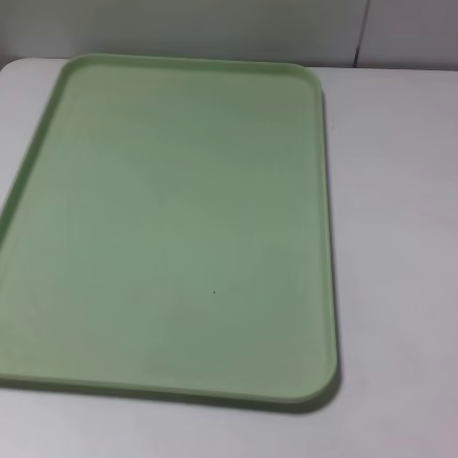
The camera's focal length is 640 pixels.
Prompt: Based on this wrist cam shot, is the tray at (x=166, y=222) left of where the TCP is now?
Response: Yes.

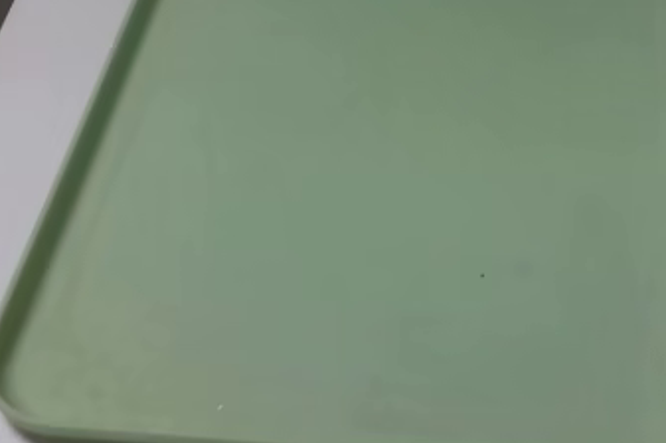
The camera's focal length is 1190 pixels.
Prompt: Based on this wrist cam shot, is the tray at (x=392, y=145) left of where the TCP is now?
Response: Yes.

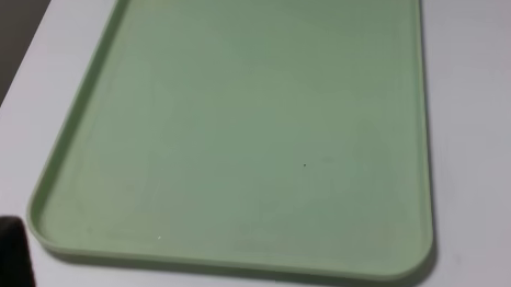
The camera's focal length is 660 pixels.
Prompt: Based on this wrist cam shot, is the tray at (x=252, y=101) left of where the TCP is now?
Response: Yes.

